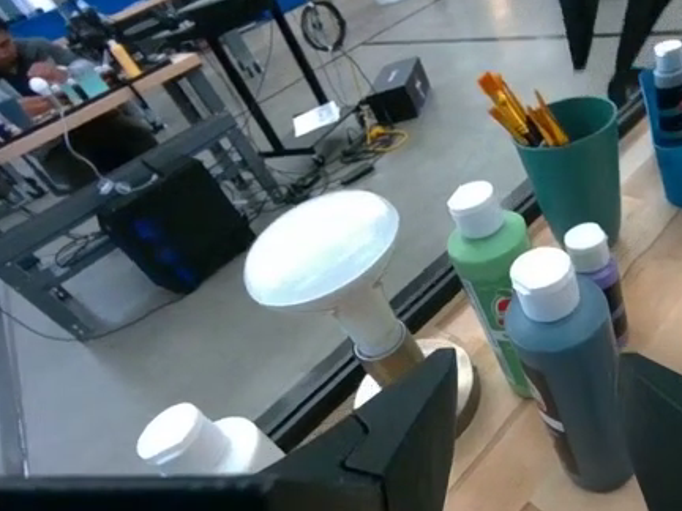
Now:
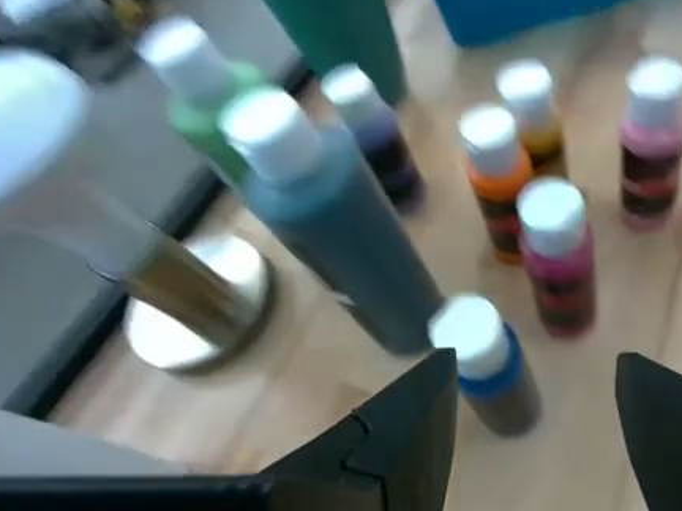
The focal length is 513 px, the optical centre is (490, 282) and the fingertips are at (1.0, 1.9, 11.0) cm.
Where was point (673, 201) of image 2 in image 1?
out of view
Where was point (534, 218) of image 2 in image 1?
out of view
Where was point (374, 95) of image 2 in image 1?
[605, 249]
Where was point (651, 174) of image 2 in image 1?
out of view
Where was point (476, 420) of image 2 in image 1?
out of view
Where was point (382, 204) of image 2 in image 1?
[613, 350]
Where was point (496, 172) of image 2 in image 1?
out of view
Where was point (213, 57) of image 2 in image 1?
[495, 208]
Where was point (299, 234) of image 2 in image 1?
[543, 364]
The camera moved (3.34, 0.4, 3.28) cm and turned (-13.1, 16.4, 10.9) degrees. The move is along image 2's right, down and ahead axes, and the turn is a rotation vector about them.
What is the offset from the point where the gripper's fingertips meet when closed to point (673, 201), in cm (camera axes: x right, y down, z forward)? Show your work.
Same point in image 1: out of view, so can't triangulate
Depth by eye ~ 29.4 cm
Right of the camera = (x - centre x) * depth / focal length = (673 - 490) * 29.4 / 513 = 10.5 cm
Down from the camera = (y - centre y) * depth / focal length = (201 - 282) * 29.4 / 513 = -4.6 cm
From the fingertips = (right, down, depth) - fingertips = (10.5, -4.6, 29.4) - (1.0, 1.9, 11.0) = (9.5, -6.5, 18.4) cm
Is that point where the fingertips would close? no
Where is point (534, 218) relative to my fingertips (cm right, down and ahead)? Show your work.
Same point in image 1: out of view, so can't triangulate
Depth by eye ~ 21.0 cm
Right of the camera = (x - centre x) * depth / focal length = (534 - 490) * 21.0 / 513 = 1.8 cm
Down from the camera = (y - centre y) * depth / focal length = (218 - 282) * 21.0 / 513 = -2.6 cm
From the fingertips = (right, down, depth) - fingertips = (1.8, -2.6, 21.0) - (1.0, 1.9, 11.0) = (0.8, -4.5, 10.0) cm
Is that point where the fingertips would close? no
